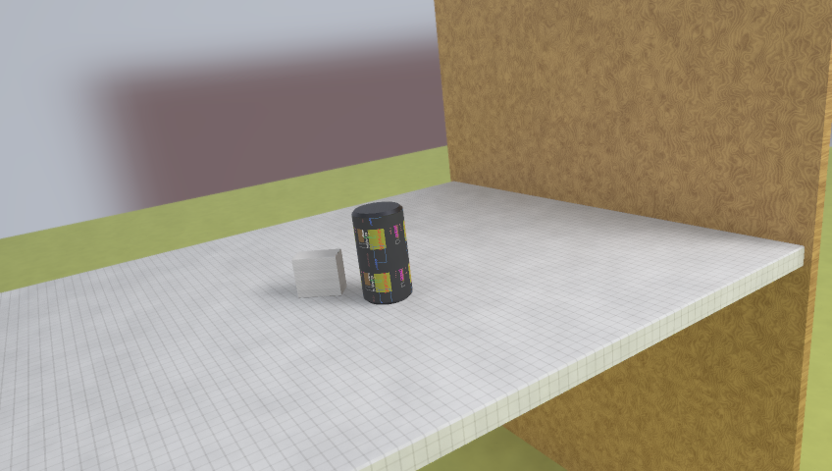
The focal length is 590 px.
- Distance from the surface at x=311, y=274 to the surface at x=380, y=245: 125 mm
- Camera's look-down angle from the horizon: 17°
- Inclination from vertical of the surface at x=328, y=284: 0°
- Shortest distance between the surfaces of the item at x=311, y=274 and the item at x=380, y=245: 34 mm
